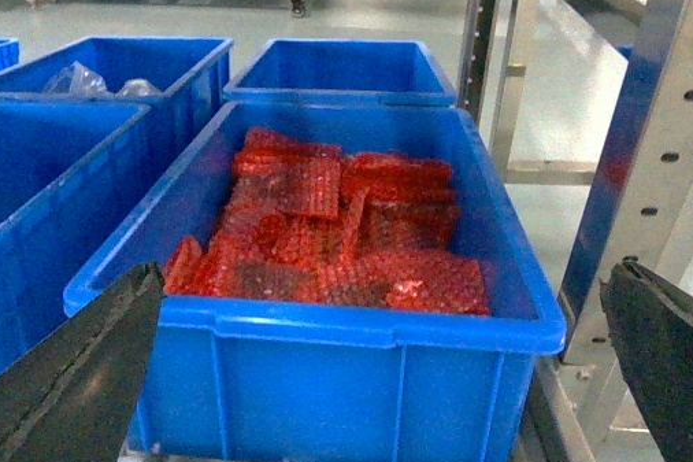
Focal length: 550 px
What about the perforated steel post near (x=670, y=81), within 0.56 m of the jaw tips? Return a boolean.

True

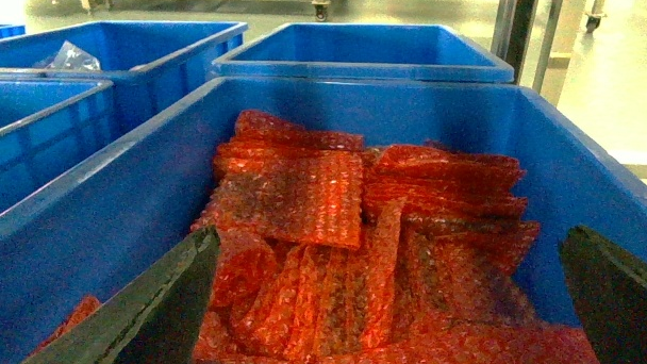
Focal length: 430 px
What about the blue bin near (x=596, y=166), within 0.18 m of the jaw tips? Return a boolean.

False

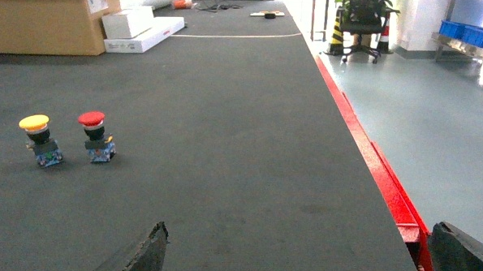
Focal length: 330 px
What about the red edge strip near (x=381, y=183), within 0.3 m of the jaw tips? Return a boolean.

False

